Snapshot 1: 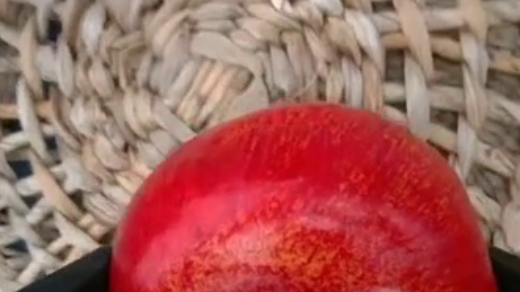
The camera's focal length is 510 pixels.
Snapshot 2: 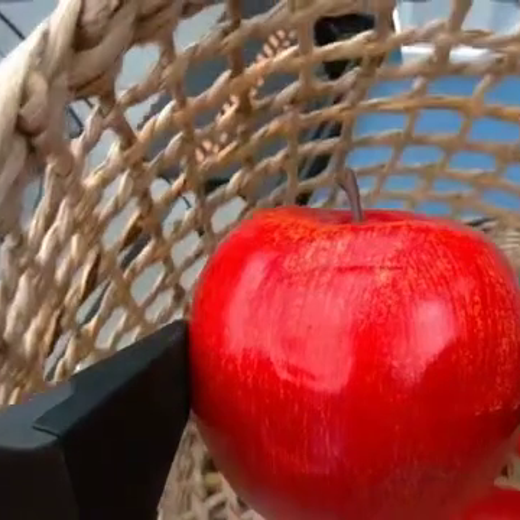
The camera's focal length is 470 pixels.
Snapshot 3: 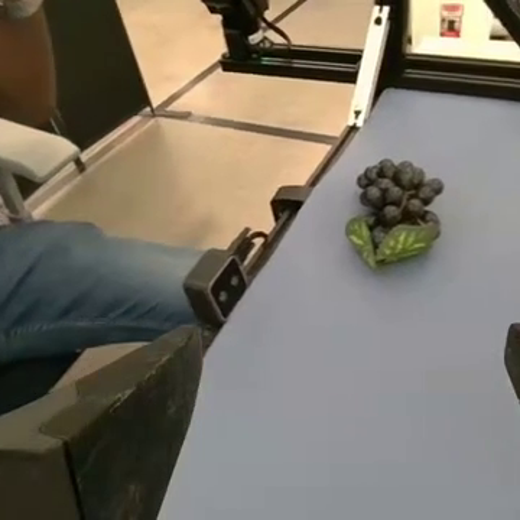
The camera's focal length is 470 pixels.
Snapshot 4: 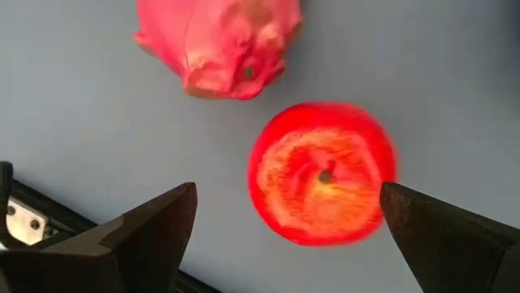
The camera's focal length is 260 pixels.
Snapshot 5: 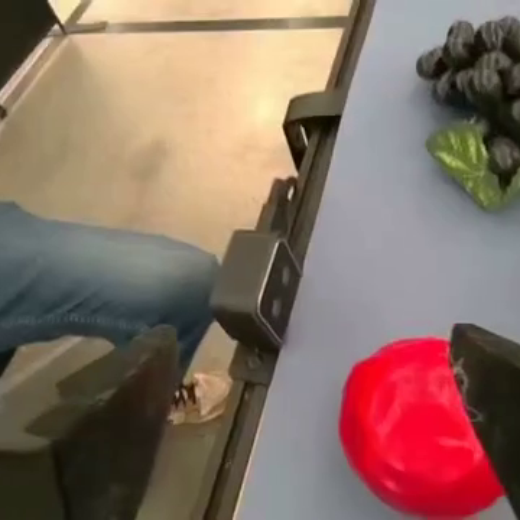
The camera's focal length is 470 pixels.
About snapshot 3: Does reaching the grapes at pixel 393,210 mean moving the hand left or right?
right
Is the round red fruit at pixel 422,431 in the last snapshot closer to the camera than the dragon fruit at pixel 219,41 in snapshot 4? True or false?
False
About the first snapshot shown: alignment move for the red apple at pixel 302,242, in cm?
left: 0.4, up: 2.1
